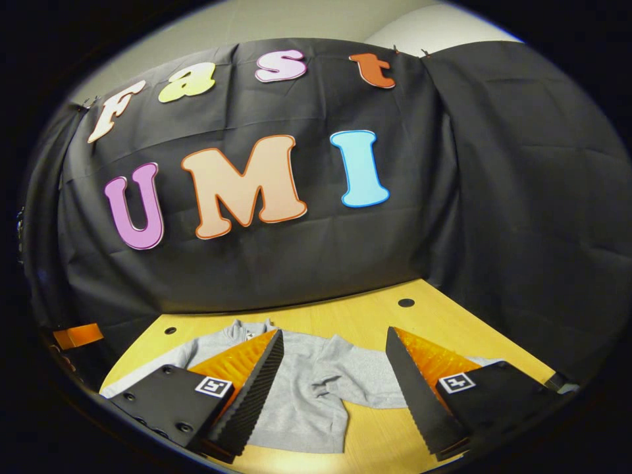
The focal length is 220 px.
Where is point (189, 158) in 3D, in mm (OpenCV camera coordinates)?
(-416, -288, 550)

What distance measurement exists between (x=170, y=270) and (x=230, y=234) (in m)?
0.285

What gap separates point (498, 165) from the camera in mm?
572

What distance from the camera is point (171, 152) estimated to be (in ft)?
1.751

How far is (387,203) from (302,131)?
0.414 metres

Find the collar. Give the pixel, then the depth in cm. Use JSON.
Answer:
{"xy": [247, 328], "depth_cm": 58.7}

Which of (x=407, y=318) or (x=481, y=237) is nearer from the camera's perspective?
(x=407, y=318)

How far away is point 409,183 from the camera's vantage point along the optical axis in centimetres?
72.4

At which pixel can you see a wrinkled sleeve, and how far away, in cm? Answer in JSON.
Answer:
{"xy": [359, 382], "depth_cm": 32.7}

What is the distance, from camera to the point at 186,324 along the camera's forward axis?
2.026ft

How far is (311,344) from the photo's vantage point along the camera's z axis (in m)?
0.469

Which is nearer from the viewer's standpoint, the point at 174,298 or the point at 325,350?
the point at 325,350

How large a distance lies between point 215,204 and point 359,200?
0.469 m

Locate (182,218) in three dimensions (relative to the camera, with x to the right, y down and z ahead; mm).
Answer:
(-439, -72, 591)

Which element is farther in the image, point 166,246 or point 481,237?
point 481,237

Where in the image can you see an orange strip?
(79, 336)

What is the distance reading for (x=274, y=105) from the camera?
606 millimetres

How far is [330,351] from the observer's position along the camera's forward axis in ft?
1.409

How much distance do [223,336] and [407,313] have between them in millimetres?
573

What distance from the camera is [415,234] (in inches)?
28.83

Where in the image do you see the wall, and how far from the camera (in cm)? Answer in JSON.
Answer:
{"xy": [503, 197], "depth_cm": 58.1}
